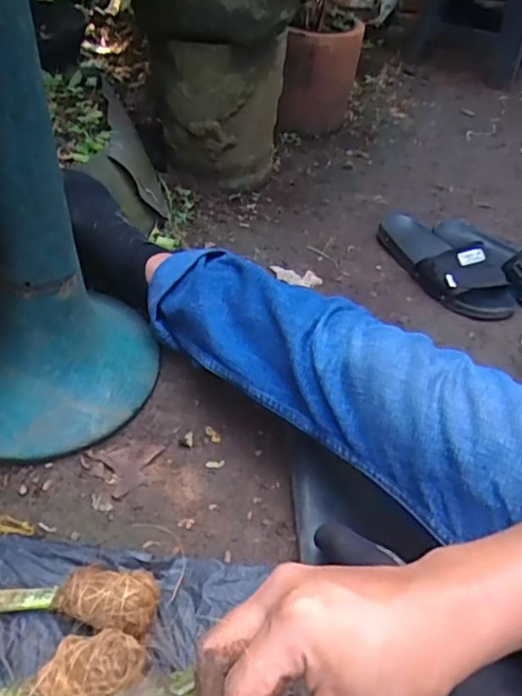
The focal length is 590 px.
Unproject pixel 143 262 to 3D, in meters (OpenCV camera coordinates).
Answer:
(-0.156, -0.113, 0.768)

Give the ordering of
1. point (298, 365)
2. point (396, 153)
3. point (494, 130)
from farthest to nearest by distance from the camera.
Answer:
point (494, 130) > point (396, 153) > point (298, 365)

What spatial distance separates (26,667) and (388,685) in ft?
1.187

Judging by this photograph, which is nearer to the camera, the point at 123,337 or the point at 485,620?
the point at 485,620

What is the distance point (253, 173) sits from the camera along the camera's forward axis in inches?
42.07

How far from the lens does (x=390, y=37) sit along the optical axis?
1819 millimetres

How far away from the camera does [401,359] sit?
1.670 feet

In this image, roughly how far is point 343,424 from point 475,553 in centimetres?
22.9

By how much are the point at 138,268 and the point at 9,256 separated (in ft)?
0.724

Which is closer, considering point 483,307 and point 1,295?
point 1,295

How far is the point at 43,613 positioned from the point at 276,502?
0.243 m

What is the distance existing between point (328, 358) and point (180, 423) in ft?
0.752

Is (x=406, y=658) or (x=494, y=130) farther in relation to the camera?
(x=494, y=130)

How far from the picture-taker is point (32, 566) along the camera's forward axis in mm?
559

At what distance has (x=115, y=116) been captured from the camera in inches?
38.14

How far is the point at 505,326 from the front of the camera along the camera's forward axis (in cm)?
90.5

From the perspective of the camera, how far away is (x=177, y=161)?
1.067 m

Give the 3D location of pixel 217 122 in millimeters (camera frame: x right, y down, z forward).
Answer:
(-74, -381, 970)

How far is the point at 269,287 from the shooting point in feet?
2.107

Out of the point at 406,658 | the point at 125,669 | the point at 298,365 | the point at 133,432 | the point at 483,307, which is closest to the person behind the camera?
the point at 406,658

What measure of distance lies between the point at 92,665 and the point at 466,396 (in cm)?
35.8

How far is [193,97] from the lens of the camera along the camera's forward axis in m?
0.926

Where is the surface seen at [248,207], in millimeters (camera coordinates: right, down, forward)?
(-22, -255, 1050)
